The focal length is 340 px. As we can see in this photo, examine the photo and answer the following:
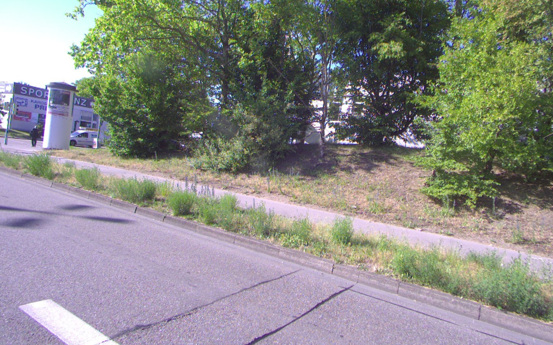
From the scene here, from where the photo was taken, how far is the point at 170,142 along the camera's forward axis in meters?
17.9

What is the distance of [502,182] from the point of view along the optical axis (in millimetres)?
10237

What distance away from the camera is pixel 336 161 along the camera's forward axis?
543 inches

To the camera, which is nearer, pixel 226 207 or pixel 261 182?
pixel 226 207

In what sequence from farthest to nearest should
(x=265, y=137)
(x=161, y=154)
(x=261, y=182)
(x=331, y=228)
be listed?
1. (x=161, y=154)
2. (x=265, y=137)
3. (x=261, y=182)
4. (x=331, y=228)

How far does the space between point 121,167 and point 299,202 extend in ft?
30.9

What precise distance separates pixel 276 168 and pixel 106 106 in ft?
37.0

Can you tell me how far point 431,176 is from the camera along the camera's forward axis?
11471 millimetres

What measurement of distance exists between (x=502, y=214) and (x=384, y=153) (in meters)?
5.98

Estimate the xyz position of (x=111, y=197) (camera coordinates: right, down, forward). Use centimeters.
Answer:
(-411, 59, 890)

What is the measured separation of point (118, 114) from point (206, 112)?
5345 millimetres

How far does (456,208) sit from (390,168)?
3.44 meters

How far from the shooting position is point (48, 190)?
1005cm

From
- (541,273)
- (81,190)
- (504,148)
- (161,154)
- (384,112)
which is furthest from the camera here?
(161,154)

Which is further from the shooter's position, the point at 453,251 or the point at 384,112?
the point at 384,112

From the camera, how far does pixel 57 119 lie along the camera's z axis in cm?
2177

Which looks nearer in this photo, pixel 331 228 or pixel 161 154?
pixel 331 228

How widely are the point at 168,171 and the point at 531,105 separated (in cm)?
1311

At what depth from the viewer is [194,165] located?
1475 cm

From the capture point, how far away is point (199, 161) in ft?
49.9

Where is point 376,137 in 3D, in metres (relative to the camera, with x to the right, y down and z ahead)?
(4.74, -1.61, 15.96)

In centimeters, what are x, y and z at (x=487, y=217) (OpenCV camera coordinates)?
(568, 117, 886)

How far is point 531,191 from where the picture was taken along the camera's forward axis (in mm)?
9657
